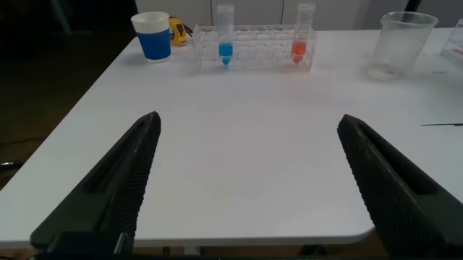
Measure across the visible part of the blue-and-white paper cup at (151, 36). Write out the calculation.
Physical span ≈ 6.4 cm
Endpoints: (138, 37), (169, 36)
Span in the image = √((169 - 138)² + (37 - 36)²) = 31 px
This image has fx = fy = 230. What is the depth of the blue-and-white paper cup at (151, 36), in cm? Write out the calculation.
Distance from the camera = focal length · physical span / span in the image = 230 · 6.4 / 31 = 47.5 cm
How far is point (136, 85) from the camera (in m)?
0.451
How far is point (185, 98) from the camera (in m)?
0.412
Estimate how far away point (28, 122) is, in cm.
162.1
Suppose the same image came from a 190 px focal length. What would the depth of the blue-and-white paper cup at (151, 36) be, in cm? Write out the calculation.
Distance from the camera = focal length · physical span / span in the image = 190 · 6.4 / 31 = 39.2 cm
